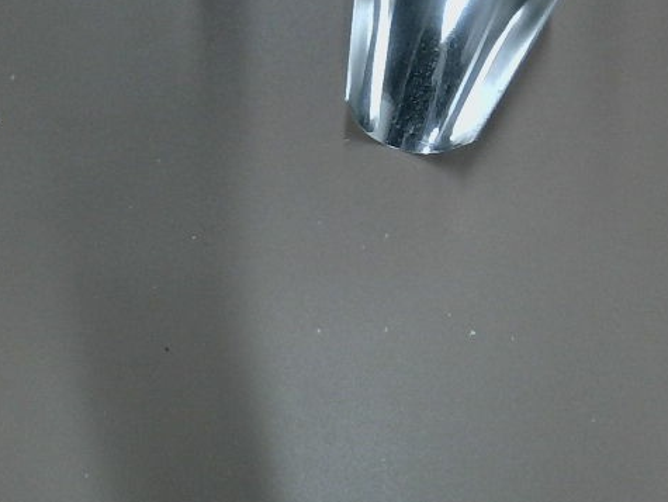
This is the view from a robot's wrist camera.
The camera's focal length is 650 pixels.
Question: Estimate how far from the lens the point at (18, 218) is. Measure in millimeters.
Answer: 339

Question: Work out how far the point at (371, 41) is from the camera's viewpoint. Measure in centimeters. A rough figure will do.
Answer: 32

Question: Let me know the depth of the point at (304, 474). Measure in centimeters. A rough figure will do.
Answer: 35

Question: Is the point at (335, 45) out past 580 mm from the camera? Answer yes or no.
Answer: No

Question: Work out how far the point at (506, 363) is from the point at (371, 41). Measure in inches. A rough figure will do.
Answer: 7

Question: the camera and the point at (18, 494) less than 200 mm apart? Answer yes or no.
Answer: No

